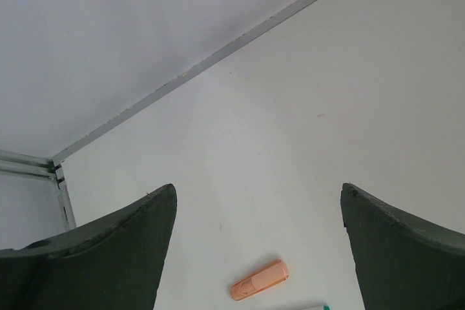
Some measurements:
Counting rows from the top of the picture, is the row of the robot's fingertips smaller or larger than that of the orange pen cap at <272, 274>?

smaller

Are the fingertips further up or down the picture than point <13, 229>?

up

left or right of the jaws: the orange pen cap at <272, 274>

right

